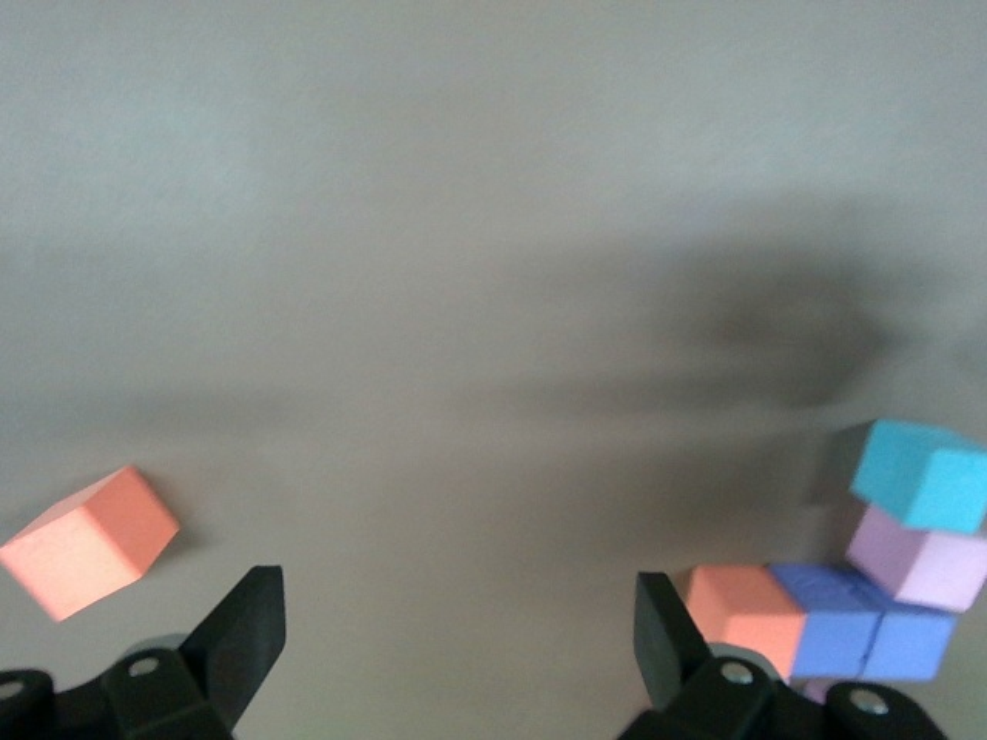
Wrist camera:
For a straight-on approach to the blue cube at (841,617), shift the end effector 264 mm to the right and 140 mm down.
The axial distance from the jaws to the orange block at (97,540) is 200 mm.
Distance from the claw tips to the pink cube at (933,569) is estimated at 440 mm.
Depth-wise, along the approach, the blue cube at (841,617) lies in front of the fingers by 264 mm.
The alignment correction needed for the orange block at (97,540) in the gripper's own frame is 240 mm to the left and 58 mm down.
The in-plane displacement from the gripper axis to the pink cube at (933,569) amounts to 333 mm to the right and 105 mm down.
